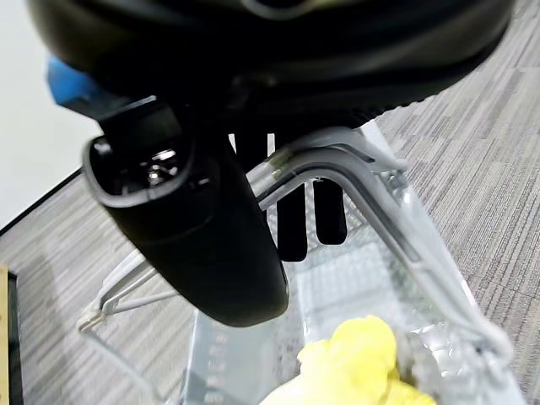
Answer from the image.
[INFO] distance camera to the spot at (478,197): 27.8 inches.
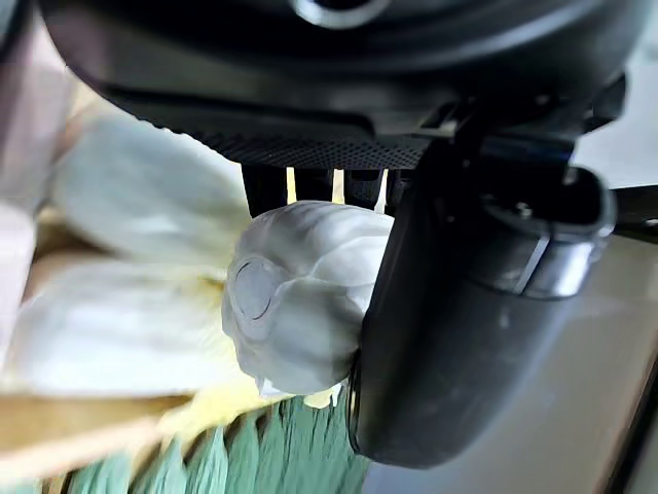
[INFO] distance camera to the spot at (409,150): 2.7 inches.
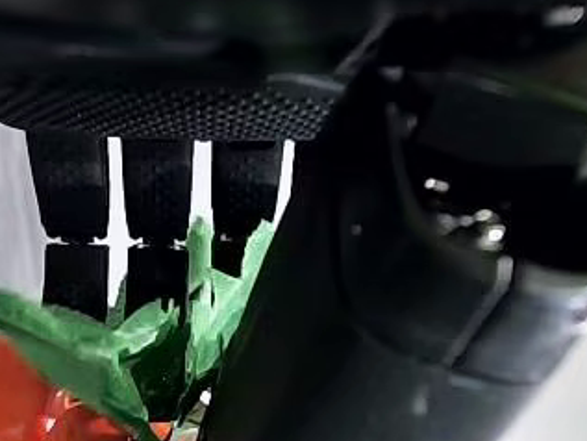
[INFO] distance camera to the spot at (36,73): 2.4 inches.
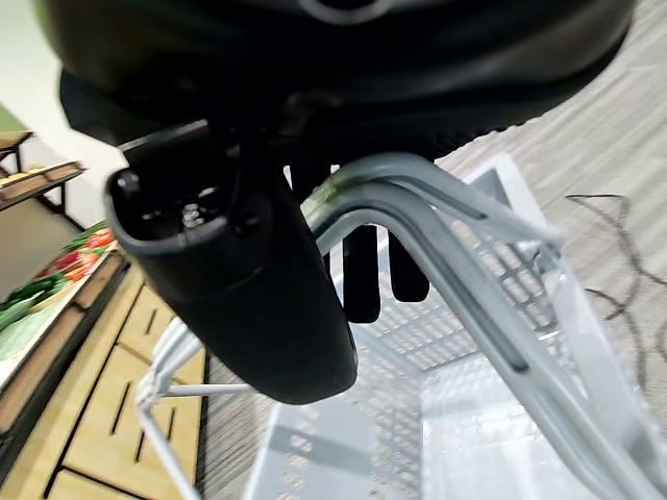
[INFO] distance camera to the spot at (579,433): 2.8 inches.
